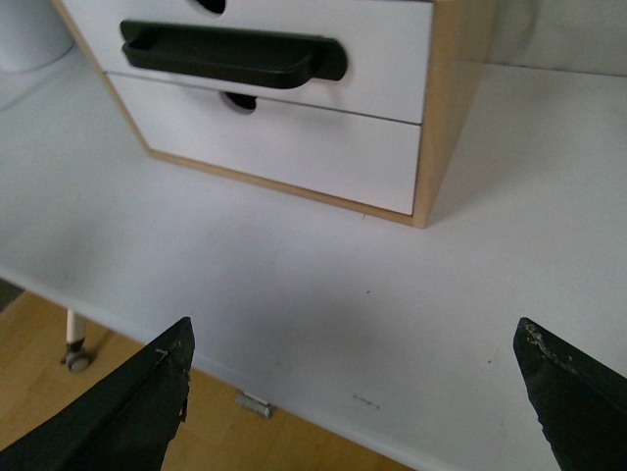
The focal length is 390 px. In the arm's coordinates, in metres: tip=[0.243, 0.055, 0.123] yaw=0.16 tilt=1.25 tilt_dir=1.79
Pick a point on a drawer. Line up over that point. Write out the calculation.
Drawer: at (383, 48)
Spot straight below the gripper: below the image
Error right in the image ≈ 0.030 m
Error up in the image ≈ 0.194 m
Image right, in the arm's axes = (cos(yaw), sin(yaw)) = (cos(0.16), sin(0.16)) = (0.987, 0.159)
Image up, in the arm's axes = (-sin(yaw), cos(yaw)) = (-0.159, 0.987)
Move = error right * image right + error up * image up = 0.030 * (0.987, 0.159) + 0.194 * (-0.159, 0.987) = (-0.001, 0.196) m
New position = tip + move = (0.243, 0.055) + (-0.001, 0.196) = (0.242, 0.251) m
Length of the move = sqrt((-0.001)^2 + 0.196^2) = 0.196 m
Lined up already (within 0.02 m)? 0.196 >= 0.02, so no
